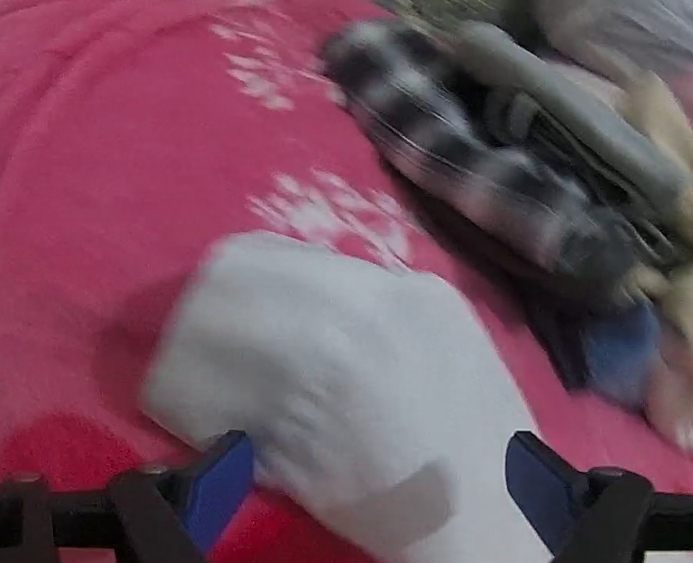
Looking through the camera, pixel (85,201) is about 7.9 inches away.
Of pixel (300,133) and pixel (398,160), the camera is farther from pixel (398,160).
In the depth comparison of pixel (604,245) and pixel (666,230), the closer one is pixel (604,245).
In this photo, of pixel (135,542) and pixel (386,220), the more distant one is pixel (386,220).
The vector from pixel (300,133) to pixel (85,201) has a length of 6.1 inches.
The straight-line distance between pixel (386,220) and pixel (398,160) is 2.6 inches.
